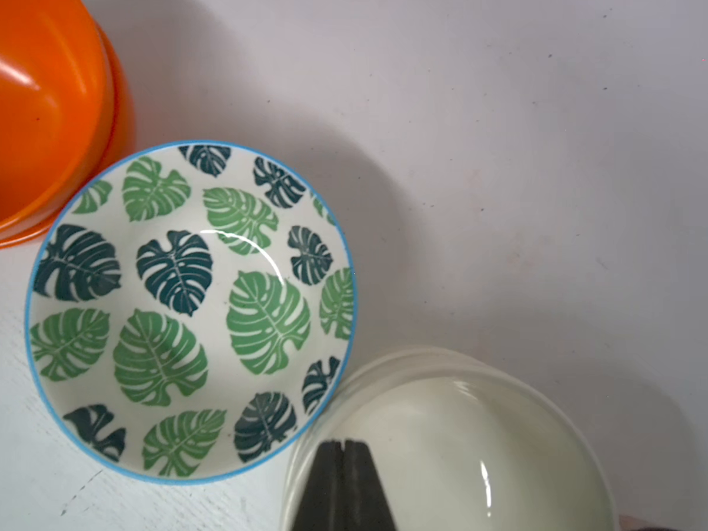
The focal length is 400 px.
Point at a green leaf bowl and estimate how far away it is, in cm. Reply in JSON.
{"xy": [192, 292], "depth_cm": 19.3}
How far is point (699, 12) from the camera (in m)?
0.26
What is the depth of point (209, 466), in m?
0.14
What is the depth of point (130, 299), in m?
0.18
